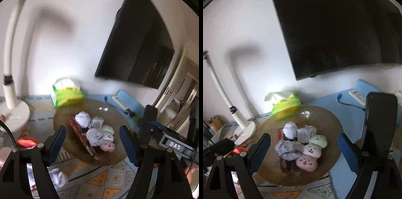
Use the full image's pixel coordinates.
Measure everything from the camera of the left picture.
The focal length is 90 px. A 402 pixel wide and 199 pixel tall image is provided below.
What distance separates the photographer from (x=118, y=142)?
0.277 metres

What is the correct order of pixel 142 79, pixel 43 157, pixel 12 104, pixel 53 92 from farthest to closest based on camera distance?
pixel 142 79 → pixel 53 92 → pixel 12 104 → pixel 43 157

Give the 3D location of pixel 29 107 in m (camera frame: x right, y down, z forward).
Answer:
(-0.266, 0.030, 0.288)

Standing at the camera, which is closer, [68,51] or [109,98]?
[68,51]

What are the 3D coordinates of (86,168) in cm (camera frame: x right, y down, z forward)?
(-3.3, 19.4, 21.2)

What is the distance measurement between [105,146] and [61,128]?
18.7 centimetres

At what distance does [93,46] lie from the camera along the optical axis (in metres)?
0.361

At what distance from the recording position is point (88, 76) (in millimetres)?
451

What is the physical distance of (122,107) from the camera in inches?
21.71

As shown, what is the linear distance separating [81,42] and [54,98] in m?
0.247

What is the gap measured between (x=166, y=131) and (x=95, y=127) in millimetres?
209

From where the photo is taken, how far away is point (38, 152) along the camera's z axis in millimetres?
57

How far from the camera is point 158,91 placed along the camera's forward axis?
1.292 meters

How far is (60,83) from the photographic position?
1.125ft

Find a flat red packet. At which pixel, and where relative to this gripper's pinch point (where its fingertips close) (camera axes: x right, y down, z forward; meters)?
(80, 134), offset (-0.045, 0.068, 0.137)

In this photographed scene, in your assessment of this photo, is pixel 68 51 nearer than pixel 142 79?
Yes

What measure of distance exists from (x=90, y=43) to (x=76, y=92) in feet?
0.727

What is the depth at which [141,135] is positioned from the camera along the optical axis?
0.306 m
